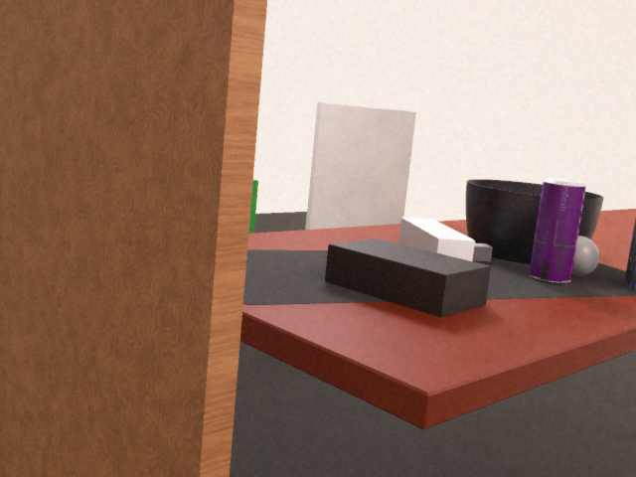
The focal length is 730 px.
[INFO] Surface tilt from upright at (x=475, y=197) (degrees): 4°
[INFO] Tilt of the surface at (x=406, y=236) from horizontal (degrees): 90°
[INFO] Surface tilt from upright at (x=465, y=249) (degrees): 0°
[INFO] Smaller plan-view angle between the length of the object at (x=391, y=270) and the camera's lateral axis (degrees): 42°
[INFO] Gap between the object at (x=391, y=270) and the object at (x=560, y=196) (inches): 7 inches
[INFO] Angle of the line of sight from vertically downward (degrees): 80°
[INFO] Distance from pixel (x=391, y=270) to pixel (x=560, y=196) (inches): 11 inches
